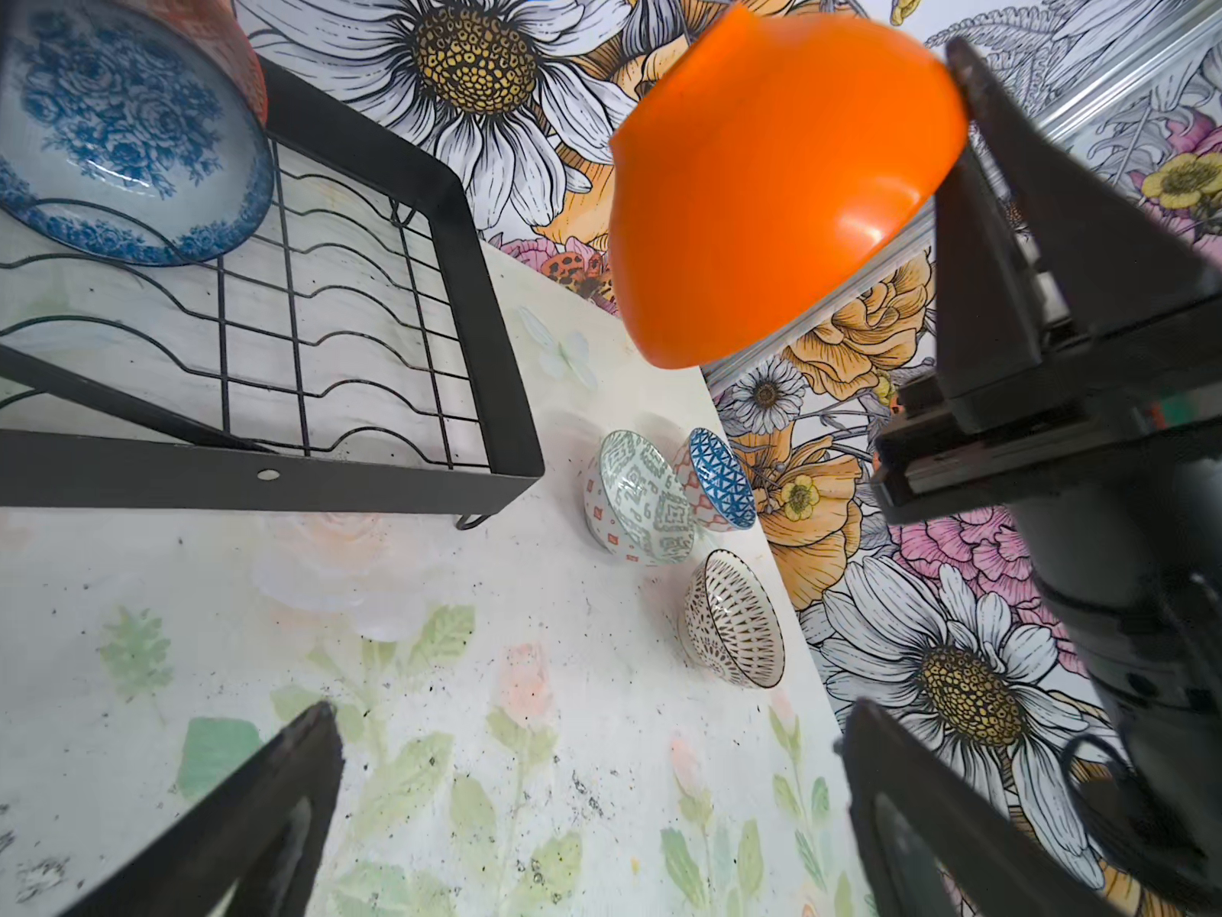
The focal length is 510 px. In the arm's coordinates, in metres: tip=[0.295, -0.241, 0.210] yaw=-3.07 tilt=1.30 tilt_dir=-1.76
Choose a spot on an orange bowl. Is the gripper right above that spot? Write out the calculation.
Orange bowl: pixel (783, 150)
Where the gripper would land: (253, 842)
Offset right in the picture ≈ -0.006 m (measured parallel to the ground, though from here the point appears right of the landing spot)
Offset up in the picture ≈ 0.102 m
Picture right, in the arm's axes = (cos(yaw), sin(yaw)) = (cos(-3.07), sin(-3.07)) = (-0.997, -0.072)
Picture up, in the arm's axes = (-sin(yaw), cos(yaw)) = (0.072, -0.997)
Move = offset right * picture right + offset up * picture up = -0.006 * (-0.997, -0.072) + 0.102 * (0.072, -0.997) = (0.013, -0.101) m
Target = tip + move = (0.295, -0.241) + (0.013, -0.101) = (0.308, -0.342) m
Length of the move = sqrt(0.013^2 + (-0.101)^2) = 0.102 m
Lined up (within 0.02 m)? 0.102 >= 0.02, so no
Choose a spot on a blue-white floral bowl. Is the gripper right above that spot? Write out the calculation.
Blue-white floral bowl: pixel (132, 157)
Where the gripper would land: (253, 842)
Offset right in the picture ≈ -0.178 m
Offset up in the picture ≈ 0.266 m
Picture right, in the arm's axes = (cos(yaw), sin(yaw)) = (cos(-3.07), sin(-3.07)) = (-0.997, -0.072)
Picture up, in the arm's axes = (-sin(yaw), cos(yaw)) = (0.072, -0.997)
Move = offset right * picture right + offset up * picture up = -0.178 * (-0.997, -0.072) + 0.266 * (0.072, -0.997) = (0.197, -0.252) m
Target = tip + move = (0.295, -0.241) + (0.197, -0.252) = (0.492, -0.493) m
Length of the move = sqrt(0.197^2 + (-0.252)^2) = 0.320 m
Lined up (within 0.02 m)? 0.320 >= 0.02, so no
